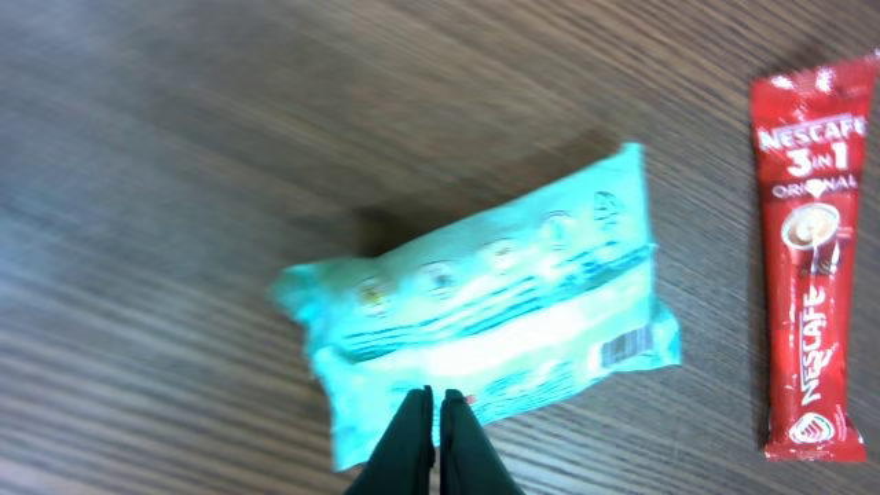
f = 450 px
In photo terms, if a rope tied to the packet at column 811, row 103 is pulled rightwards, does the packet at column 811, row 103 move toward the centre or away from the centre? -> Away from the centre.
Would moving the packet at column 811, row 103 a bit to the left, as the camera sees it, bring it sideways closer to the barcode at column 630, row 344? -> Yes.
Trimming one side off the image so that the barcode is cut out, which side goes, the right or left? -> Right.
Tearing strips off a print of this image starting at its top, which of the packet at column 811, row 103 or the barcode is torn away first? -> The packet.
